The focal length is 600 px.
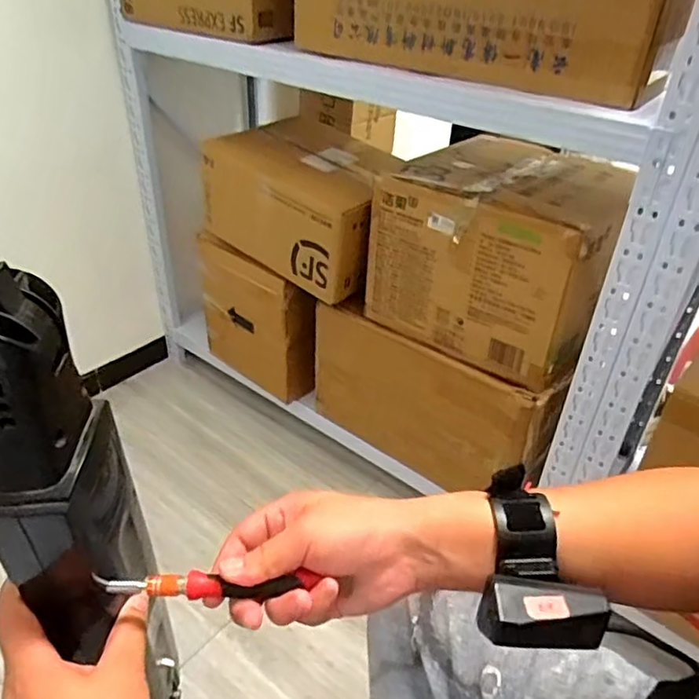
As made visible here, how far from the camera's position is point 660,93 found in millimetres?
836

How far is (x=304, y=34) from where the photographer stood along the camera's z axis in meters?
1.009

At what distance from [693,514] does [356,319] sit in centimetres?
89.4

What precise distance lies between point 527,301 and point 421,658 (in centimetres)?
55.4

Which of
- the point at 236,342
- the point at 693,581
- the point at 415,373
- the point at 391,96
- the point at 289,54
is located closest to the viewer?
the point at 693,581

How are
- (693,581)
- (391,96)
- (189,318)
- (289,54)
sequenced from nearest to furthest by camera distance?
(693,581) < (391,96) < (289,54) < (189,318)

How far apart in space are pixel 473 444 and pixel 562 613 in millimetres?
798

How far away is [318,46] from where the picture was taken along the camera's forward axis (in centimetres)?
100.6

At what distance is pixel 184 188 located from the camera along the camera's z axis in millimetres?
1570

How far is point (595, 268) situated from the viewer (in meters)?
0.940

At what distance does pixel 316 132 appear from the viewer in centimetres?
131.6

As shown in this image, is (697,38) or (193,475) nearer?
(697,38)

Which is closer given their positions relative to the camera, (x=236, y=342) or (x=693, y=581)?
(x=693, y=581)

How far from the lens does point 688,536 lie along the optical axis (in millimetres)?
357

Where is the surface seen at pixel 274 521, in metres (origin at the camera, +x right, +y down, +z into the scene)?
(-0.048, 0.110, 0.386)

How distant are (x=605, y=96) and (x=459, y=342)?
1.458 feet

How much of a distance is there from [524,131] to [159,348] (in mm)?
1247

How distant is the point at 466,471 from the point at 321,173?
2.099ft

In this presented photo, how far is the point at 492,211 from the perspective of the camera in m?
0.942

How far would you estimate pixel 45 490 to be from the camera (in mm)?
306

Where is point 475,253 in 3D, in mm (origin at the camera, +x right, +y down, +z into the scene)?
(206, -157, 981)

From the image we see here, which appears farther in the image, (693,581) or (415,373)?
(415,373)

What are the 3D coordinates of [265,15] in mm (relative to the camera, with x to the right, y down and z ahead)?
(-143, -570, 1022)
